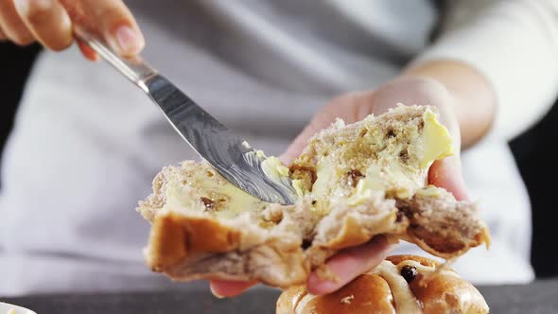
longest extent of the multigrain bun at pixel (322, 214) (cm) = 11.4
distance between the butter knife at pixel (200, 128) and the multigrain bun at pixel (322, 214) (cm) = 7.1
